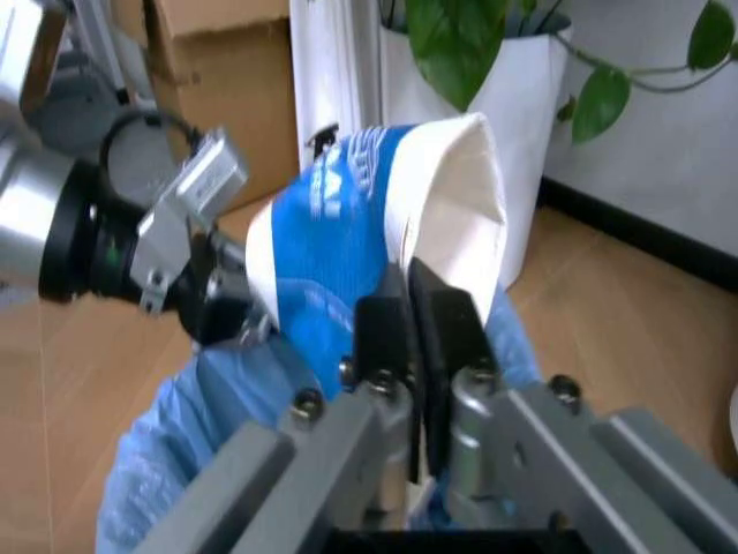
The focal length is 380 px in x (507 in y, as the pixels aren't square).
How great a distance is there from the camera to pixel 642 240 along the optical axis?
2.996 feet

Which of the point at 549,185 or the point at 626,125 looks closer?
the point at 626,125

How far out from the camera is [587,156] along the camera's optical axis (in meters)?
0.97

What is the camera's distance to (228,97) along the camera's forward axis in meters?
1.04

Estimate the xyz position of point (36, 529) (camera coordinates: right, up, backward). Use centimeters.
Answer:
(-49.7, -28.2, -55.5)

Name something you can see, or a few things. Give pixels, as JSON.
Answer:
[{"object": "blue-and-white paper cup", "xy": [369, 225]}]

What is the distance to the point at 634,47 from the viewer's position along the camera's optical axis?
2.727 ft

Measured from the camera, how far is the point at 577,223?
1025mm

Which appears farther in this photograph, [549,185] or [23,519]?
[549,185]

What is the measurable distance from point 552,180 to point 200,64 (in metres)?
1.01

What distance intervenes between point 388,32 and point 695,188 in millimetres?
731

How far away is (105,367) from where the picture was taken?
2.505ft

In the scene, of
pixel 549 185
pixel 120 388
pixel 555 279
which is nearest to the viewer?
pixel 120 388

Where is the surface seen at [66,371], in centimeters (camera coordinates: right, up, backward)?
(-62.2, -14.2, -76.3)

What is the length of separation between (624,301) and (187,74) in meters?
1.14

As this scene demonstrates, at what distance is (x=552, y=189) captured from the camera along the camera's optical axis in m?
1.06

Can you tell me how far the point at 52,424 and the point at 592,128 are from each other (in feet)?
3.19

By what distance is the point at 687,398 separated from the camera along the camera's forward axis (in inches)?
25.16
